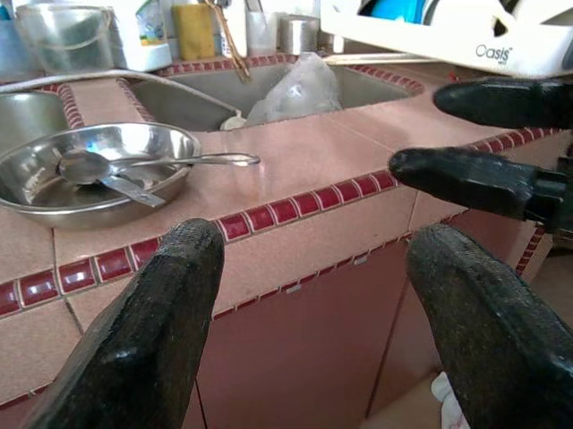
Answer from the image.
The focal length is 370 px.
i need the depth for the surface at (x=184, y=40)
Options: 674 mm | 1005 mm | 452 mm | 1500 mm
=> 674 mm
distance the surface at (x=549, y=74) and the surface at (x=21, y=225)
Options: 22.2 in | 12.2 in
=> 22.2 in
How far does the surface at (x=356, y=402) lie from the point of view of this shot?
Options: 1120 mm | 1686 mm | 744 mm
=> 744 mm
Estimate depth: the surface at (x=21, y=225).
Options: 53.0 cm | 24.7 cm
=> 24.7 cm
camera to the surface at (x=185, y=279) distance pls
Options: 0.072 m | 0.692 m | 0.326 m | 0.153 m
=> 0.072 m
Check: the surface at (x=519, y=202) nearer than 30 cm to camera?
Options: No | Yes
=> Yes
